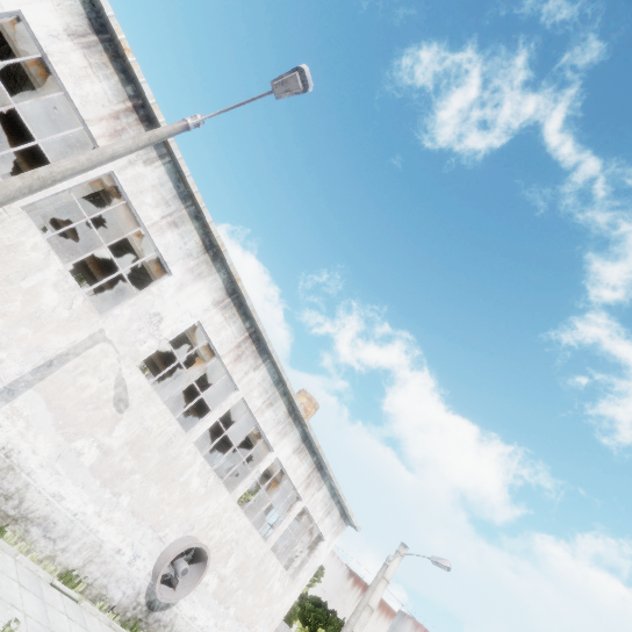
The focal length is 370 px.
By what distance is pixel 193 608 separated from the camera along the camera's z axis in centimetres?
1633

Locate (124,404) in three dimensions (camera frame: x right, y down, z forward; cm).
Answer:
(-647, 294, 1258)

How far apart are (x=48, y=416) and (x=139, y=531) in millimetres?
5813

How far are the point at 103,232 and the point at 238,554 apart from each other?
20281mm

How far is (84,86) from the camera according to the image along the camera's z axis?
392 inches

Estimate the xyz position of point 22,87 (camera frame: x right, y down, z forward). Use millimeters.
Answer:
(-15098, -11749, 18106)

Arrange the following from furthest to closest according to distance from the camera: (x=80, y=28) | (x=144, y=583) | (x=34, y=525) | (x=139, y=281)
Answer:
1. (x=139, y=281)
2. (x=144, y=583)
3. (x=34, y=525)
4. (x=80, y=28)

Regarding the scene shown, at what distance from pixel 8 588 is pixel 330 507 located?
51.3ft

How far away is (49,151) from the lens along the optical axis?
69.9 feet

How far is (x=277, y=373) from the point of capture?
17105 mm

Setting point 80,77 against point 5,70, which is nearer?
point 80,77

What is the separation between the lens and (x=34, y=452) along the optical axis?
11007 mm

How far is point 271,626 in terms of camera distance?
20171 millimetres

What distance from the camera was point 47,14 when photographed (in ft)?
29.9

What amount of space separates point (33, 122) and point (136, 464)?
20.1 meters

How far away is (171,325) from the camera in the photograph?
13.2 meters

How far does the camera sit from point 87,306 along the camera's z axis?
11181 millimetres

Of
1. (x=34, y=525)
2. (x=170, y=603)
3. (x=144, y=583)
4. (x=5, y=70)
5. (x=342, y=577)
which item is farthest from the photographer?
(x=342, y=577)

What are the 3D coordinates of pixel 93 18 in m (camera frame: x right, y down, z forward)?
(-6.24, -8.34, 9.78)

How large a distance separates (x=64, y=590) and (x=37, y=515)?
2476mm

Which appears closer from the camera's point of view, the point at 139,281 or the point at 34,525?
the point at 34,525

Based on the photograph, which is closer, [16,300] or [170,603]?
[16,300]

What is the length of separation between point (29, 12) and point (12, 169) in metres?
18.5
